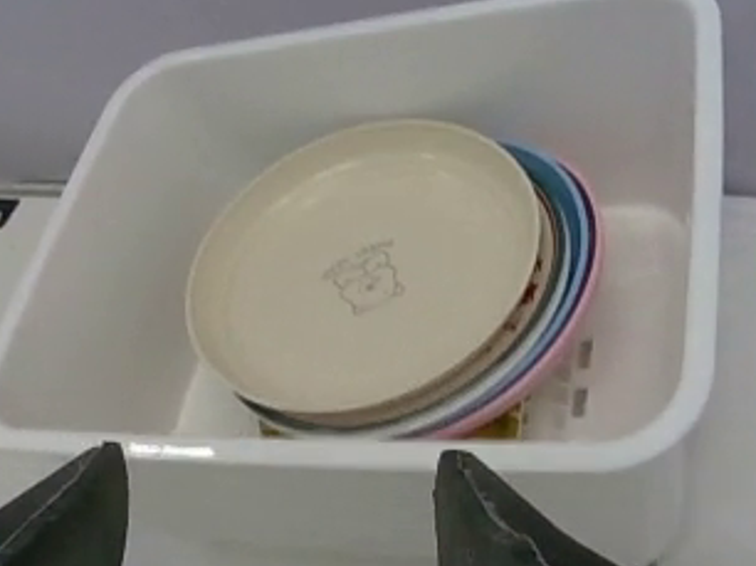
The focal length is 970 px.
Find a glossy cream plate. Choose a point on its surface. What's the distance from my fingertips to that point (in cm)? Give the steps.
Where the fingertips would meet: pixel (278, 473), depth ≈ 14.9 cm
Glossy cream plate: pixel (366, 268), depth ≈ 52.9 cm
Ahead = object depth - fingertip depth = 52.9 - 14.9 = 38.0 cm
Right of the fingertips ≈ 3.2 cm
Down from the fingertips ≈ -7.0 cm
Straight-line distance = sqrt(ahead^2 + right^2 + down^2) = sqrt(38.0^2 + 3.2^2 + (-7.0)^2) = 38.8 cm
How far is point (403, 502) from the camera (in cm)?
40.9
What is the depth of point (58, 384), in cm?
51.6
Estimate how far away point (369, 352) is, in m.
0.492
